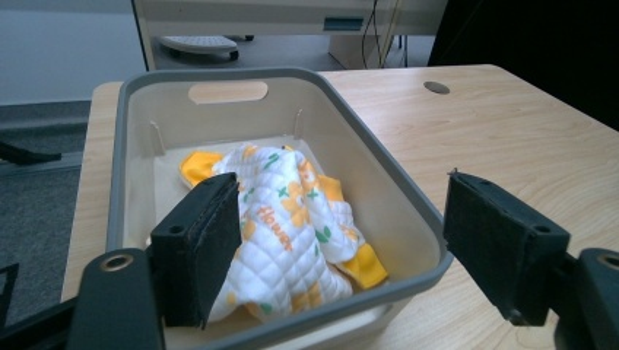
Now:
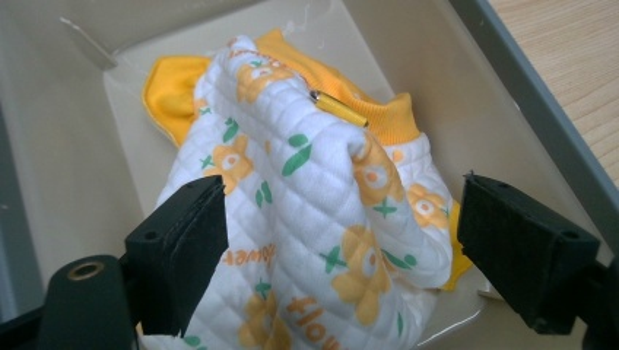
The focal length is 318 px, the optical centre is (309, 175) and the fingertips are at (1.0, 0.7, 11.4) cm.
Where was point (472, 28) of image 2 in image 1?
[365, 141]
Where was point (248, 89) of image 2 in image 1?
[250, 151]
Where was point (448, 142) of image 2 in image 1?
[363, 213]
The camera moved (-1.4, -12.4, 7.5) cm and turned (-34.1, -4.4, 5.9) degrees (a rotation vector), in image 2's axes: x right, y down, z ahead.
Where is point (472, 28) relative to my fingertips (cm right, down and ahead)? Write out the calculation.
Match in image 1: (365, 141)
Lens distortion: small
Without the rotation = (365, 141) rotated by (34.1, 4.4, -5.9) degrees = (396, -107)
Parallax in y = -107 − 28 = -135 px
Pixels from centre = -107 − 175 = -282 px
Depth = (focal length × move down − pixels from centre × move ahead) / parallax = (318 × (-12.4) − (-282) × 7.5) / (-135) = (-3943.2 − (-2115)) / (-135) = -1828.2 / (-135) = 13.5 cm
Right of the camera = (x − centre x) × depth / focal length = (472 − 309) × 13.5 / 318 = 6.9 cm
Down from the camera = (y − centre y) × depth / focal length = (28 − 175) × 13.5 / 318 = -6.2 cm
From the fingertips = (right, down, depth) − fingertips = (6.9, -6.2, 13.5) − (1.0, 0.7, 11.4) = (5.9, -6.9, 2.1) cm
Between the fingers? no
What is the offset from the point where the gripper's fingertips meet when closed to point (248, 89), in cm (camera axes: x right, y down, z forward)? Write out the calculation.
Match in image 1: (250, 151)
Lens distortion: small
Without the rotation = (250, 151) rotated by (34.1, 4.4, -5.9) degrees = (249, -67)
Parallax in y = -67 − 89 = -156 px
Pixels from centre = -67 − 175 = -242 px
Depth = (focal length × move down − pixels from centre × move ahead) / parallax = (318 × (-12.4) − (-242) × 7.5) / (-156) = (-3943.2 − (-1815)) / (-156) = -2128.2 / (-156) = 13.6 cm
Right of the camera = (x − centre x) × depth / focal length = (248 − 309) × 13.6 / 318 = -2.6 cm
Down from the camera = (y − centre y) × depth / focal length = (89 − 175) × 13.6 / 318 = -3.7 cm
From the fingertips = (right, down, depth) − fingertips = (-2.6, -3.7, 13.6) − (1.0, 0.7, 11.4) = (-3.6, -4.4, 2.2) cm
Between the fingers? no
